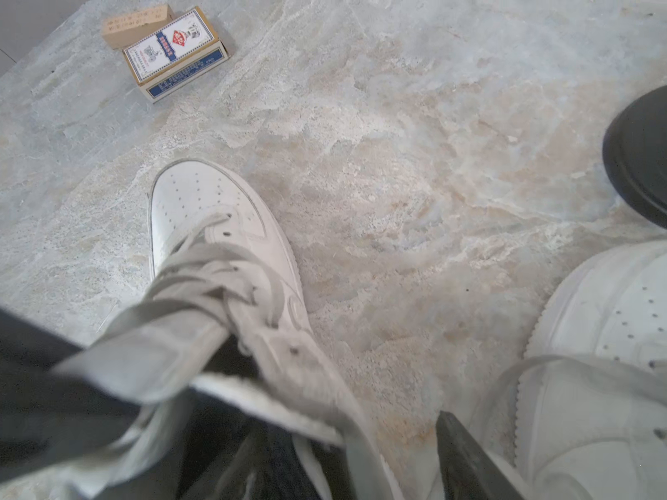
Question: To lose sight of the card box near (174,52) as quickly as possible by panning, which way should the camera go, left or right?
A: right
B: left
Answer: A

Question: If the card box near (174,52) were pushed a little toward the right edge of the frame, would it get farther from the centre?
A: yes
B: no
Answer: B

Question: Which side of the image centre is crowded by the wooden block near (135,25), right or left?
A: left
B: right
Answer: A

